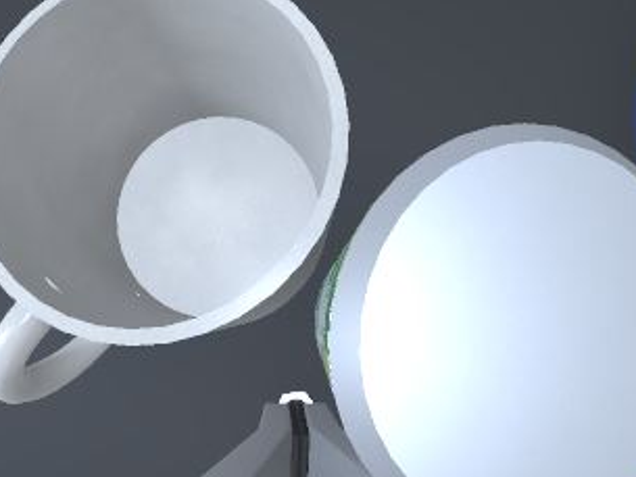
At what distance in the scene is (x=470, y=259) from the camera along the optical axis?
0.076 metres

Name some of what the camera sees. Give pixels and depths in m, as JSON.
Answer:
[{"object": "can", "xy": [516, 334], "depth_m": 0.075}, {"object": "mug", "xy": [149, 163], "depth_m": 0.197}]

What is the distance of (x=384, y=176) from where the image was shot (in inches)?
7.98

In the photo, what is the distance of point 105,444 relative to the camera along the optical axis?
0.617ft

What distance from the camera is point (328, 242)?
7.84 inches

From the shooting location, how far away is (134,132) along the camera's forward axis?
0.591 feet
